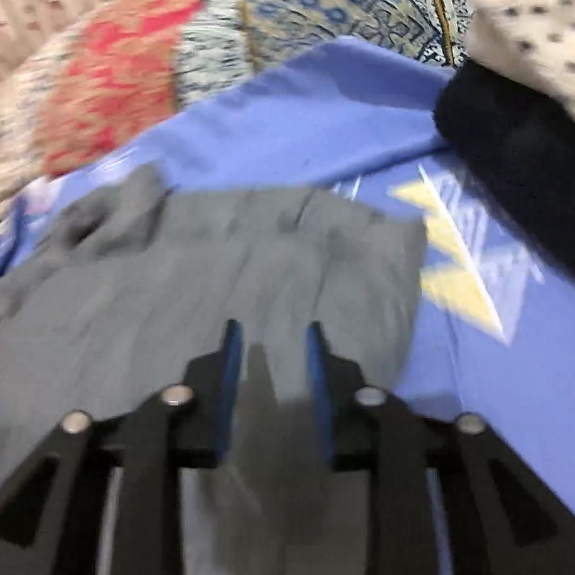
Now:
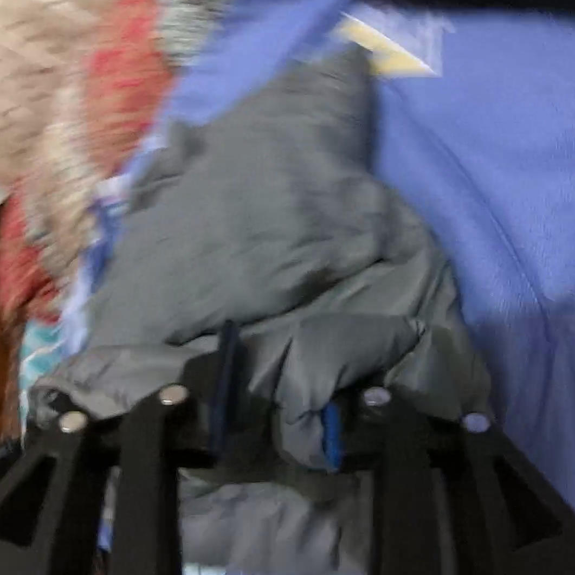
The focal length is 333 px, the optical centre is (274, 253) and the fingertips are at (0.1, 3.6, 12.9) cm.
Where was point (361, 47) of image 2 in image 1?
[423, 227]
